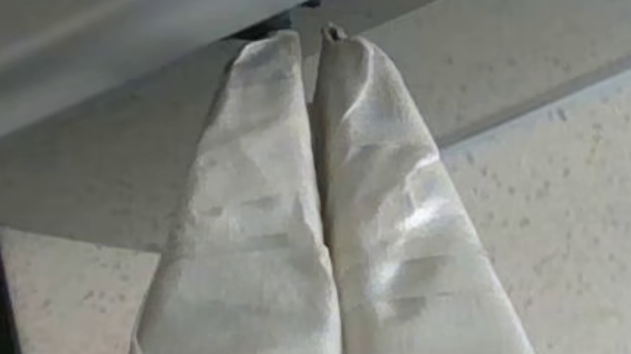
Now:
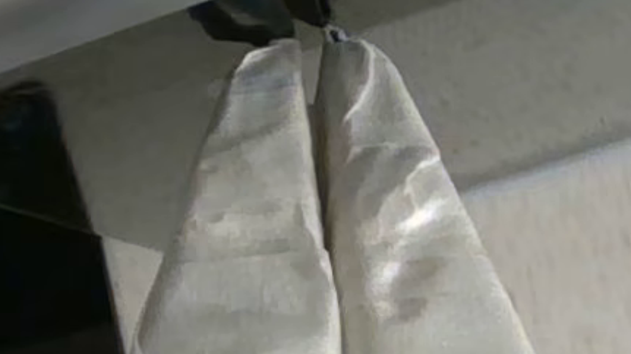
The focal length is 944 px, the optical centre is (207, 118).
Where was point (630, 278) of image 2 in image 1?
[466, 190]
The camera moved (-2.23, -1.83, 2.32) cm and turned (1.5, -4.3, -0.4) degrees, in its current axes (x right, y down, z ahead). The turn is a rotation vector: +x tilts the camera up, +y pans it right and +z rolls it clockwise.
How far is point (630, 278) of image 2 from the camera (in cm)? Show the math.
Same point in image 1: (466, 190)
Lens distortion: small
Corrected for the turn = (466, 190) rotated by (-1.5, 4.3, 0.4) degrees = (544, 219)
Disparity in x = 544 - 630 = -86 px
Pixels from centre = 544 - 207 = 337 px
Depth = (focal length · move right - pixels from centre · move ahead) / disparity = (944 · (-2.23) - 337 · 2.32) / (-86) = (-2105.12 - 781.84) / (-86) = -2886.96 / (-86) = 33.6 cm
